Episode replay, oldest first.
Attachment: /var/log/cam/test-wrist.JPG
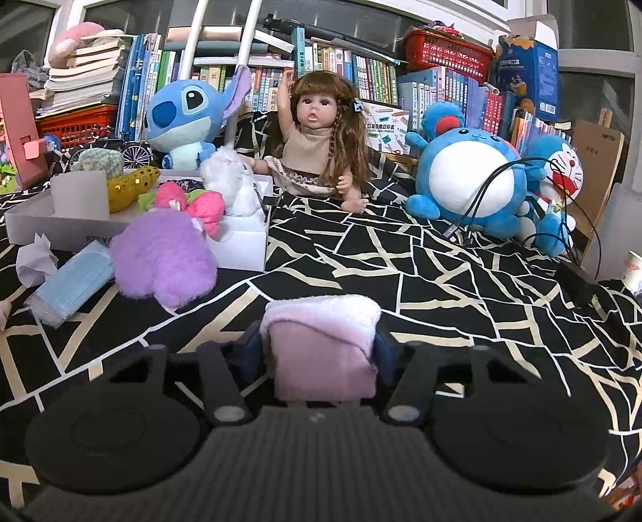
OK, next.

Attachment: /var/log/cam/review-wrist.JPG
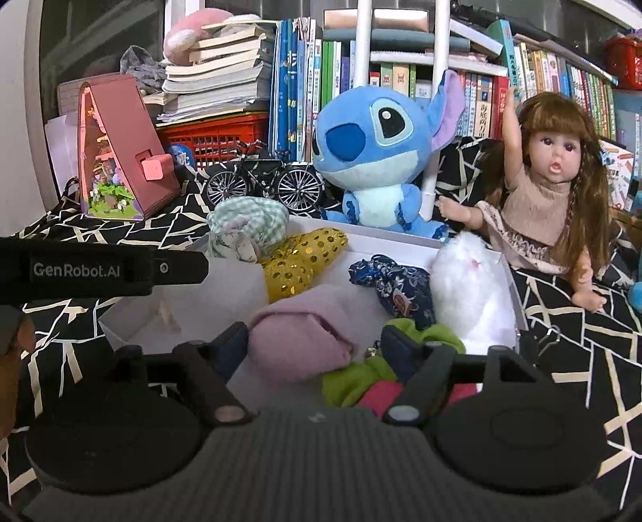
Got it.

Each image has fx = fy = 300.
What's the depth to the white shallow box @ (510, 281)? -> 23.5 centimetres, roughly.
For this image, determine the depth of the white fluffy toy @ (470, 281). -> Roughly 18.4 centimetres.
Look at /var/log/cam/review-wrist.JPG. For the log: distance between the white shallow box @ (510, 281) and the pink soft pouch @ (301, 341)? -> That's roughly 21.1 centimetres.
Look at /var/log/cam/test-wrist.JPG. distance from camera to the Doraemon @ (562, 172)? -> Around 42.8 centimetres.
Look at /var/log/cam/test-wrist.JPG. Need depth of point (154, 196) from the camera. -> Roughly 23.3 centimetres.
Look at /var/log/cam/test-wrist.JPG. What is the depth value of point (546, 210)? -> It's roughly 47.3 centimetres from the lens.
